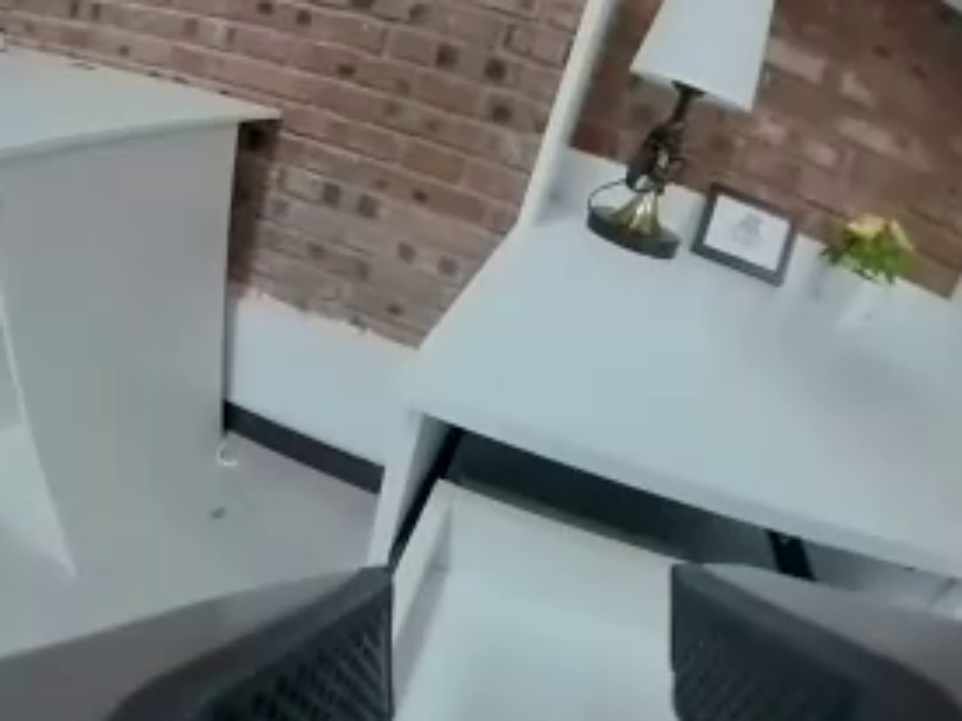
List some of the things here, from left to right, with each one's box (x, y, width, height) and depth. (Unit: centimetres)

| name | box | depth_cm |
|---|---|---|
| framed picture | [693, 186, 105, 98] | 76.7 |
| yellow potted flower | [819, 214, 98, 115] | 69.5 |

